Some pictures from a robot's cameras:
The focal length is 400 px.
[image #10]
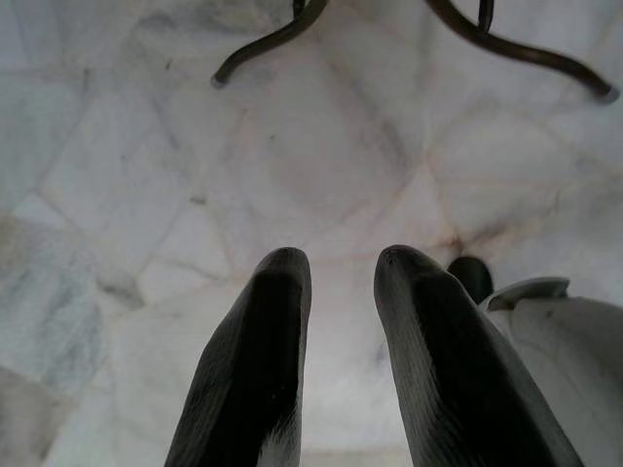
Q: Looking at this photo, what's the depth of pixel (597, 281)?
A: That's 58.5 centimetres.
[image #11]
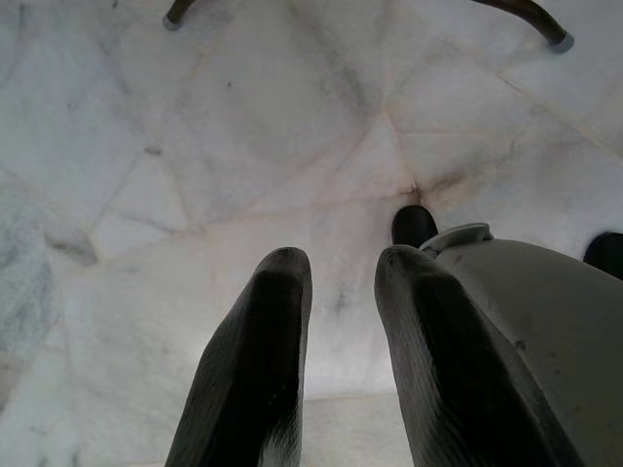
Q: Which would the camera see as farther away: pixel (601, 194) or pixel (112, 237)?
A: Pixel (112, 237) is the more distant one.
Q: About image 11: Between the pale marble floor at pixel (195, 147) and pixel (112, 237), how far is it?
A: approx 23.0 centimetres
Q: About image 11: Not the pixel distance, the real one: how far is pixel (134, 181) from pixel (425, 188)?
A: approx 50.9 centimetres
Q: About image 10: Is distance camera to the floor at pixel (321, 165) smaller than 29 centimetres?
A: No
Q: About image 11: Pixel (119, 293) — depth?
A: Its depth is about 73.0 centimetres.
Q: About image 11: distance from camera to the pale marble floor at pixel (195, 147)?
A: The camera is 69.5 centimetres from the pale marble floor at pixel (195, 147).
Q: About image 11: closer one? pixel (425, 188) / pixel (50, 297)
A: The nearer one is pixel (425, 188).
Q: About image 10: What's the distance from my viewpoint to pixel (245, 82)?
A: 74.4 centimetres.
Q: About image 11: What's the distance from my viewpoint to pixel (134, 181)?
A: 71.7 centimetres from the camera.
